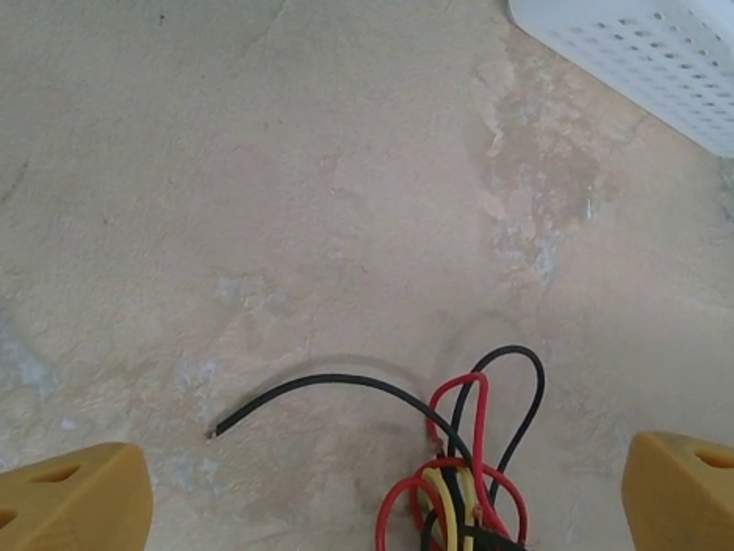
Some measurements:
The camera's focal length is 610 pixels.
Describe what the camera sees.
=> A bundle of red, black and yellow wires lies on a worn, beige surface with patchy marks. Part of a white container with holes in it shows in the top right corner, and two yellow gripper fingers are at the lower left and right edges.
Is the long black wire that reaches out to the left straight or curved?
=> It is curved, bending in an arc.
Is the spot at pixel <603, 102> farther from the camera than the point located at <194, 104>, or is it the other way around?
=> the spot at pixel <603, 102>
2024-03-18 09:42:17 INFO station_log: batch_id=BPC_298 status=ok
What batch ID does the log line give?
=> The batch ID is BPC_298.
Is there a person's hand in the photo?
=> No, there isn't one.
